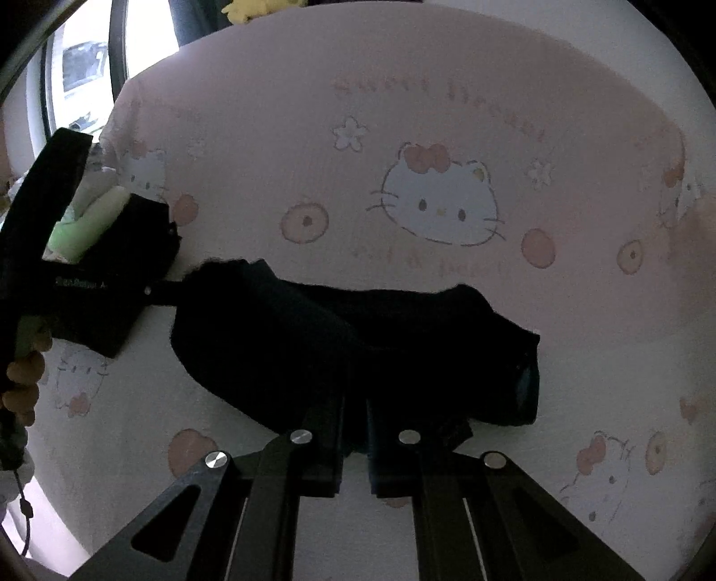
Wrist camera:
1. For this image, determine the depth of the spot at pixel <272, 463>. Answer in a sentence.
The camera is 63 millimeters from the spot at pixel <272, 463>.
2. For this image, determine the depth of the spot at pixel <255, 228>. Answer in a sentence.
The camera is 342 millimeters from the spot at pixel <255, 228>.
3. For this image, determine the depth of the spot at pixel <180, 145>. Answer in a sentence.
The camera is 350 millimeters from the spot at pixel <180, 145>.
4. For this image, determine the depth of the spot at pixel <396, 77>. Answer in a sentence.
The camera is 291 millimeters from the spot at pixel <396, 77>.
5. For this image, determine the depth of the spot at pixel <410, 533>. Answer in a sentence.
The camera is 161 millimeters from the spot at pixel <410, 533>.
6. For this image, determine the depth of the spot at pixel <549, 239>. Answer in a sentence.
The camera is 323 millimeters from the spot at pixel <549, 239>.
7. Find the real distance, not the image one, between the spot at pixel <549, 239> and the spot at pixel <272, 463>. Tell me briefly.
roughly 425 millimeters
